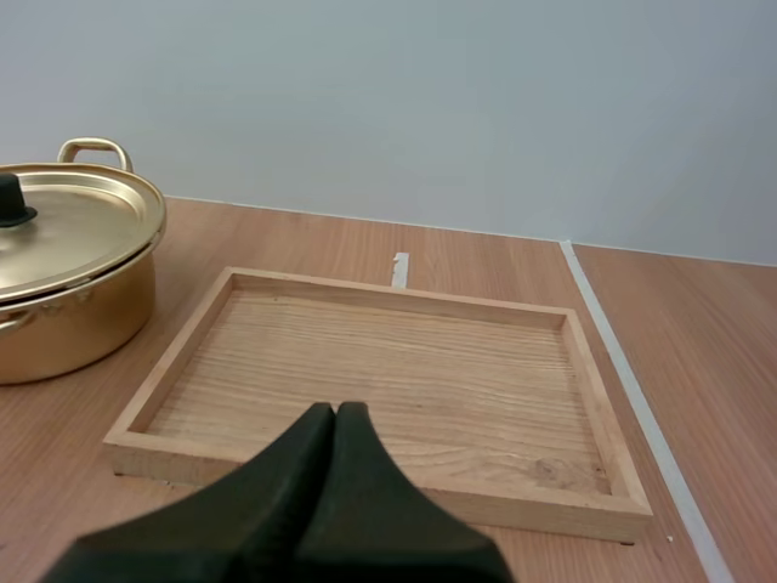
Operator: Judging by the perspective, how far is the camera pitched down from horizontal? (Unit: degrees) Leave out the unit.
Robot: 35
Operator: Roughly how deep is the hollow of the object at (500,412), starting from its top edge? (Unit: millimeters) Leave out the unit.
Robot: 16
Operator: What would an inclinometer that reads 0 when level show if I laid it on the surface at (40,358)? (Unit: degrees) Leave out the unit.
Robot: 79
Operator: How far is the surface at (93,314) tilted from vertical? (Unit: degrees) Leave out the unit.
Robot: 12
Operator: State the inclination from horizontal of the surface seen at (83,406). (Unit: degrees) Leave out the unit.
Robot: 0
